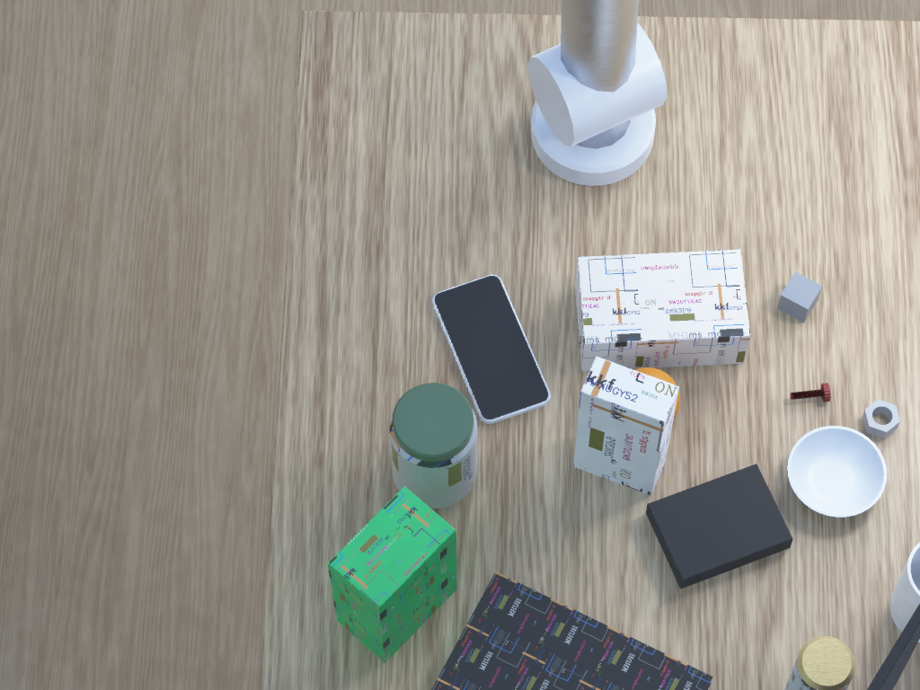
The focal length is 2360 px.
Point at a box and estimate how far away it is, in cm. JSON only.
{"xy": [662, 309], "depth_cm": 239.4}
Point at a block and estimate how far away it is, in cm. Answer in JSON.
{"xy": [800, 296], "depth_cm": 243.6}
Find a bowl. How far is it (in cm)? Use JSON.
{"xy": [836, 471], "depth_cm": 238.1}
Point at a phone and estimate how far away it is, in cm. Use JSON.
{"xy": [490, 349], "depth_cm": 243.8}
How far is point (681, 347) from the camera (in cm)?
239.5
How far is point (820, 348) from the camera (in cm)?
244.6
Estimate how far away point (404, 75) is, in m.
2.59
